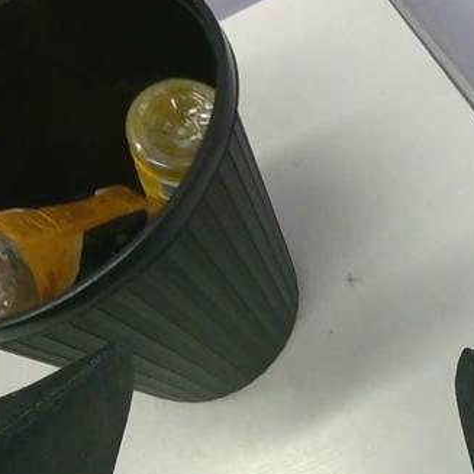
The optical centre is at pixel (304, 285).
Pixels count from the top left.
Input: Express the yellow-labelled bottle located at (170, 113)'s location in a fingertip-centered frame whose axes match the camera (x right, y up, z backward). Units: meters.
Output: (-0.080, 0.124, -0.201)
